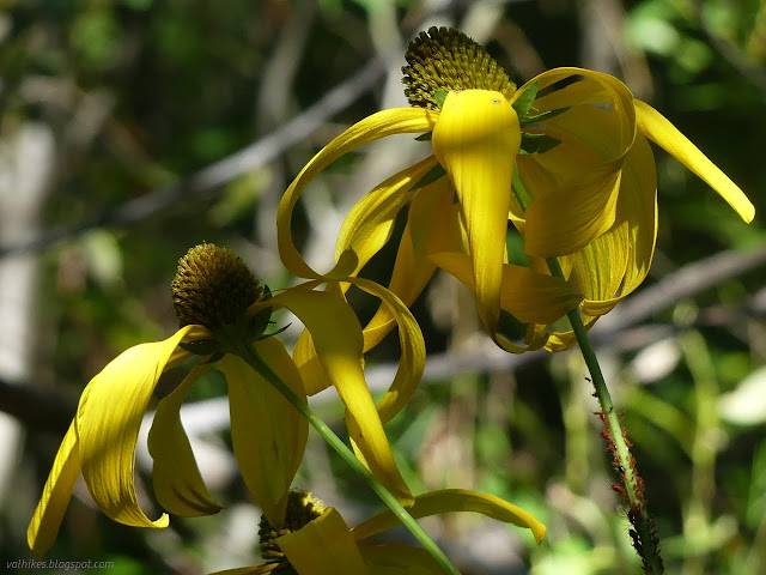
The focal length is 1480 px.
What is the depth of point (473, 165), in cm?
24.1
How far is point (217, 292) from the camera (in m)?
0.28
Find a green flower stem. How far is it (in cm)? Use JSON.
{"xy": [619, 447], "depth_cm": 24.2}
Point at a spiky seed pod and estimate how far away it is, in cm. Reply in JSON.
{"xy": [450, 67], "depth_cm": 29.8}
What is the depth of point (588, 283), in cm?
27.2
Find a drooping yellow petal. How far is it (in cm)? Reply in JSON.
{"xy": [480, 181], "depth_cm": 23.9}
